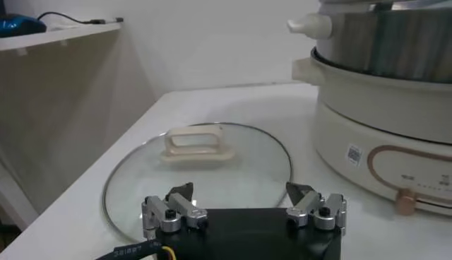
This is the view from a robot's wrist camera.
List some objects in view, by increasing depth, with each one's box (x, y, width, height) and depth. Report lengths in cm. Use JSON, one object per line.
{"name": "metal steamer pot", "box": [288, 0, 164, 83], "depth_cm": 18.6}
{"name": "white electric cooker", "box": [288, 0, 164, 215], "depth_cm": 21.0}
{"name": "glass pot lid", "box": [102, 123, 190, 119], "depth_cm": 36.0}
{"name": "white wall shelf", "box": [0, 23, 121, 32], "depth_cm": 38.6}
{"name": "blue computer mouse", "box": [0, 14, 47, 23], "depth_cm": 44.9}

